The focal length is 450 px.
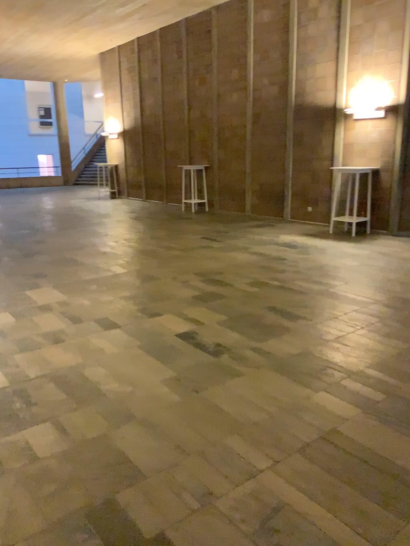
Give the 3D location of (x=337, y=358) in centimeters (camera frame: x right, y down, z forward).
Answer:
(98, 68, 335)

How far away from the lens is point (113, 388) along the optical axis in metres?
2.94

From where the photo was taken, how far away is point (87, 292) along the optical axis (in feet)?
15.9

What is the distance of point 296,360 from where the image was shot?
3318mm

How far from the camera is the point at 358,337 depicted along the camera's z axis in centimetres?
371

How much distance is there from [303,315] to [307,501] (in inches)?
91.2

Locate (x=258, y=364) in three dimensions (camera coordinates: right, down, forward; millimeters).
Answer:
(390, 704, 3262)

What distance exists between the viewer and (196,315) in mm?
4195

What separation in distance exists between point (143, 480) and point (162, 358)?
50.8 inches

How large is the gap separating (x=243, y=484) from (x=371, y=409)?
1.02 metres

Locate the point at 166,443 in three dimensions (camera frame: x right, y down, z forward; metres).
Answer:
(-0.20, 0.93, 2.38)

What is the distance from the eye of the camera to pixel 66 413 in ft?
8.72

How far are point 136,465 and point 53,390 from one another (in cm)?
97

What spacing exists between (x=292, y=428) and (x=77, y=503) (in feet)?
3.86

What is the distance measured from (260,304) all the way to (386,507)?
2604mm

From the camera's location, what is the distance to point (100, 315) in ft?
13.8

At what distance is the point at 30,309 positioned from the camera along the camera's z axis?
14.4ft

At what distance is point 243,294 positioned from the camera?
476cm
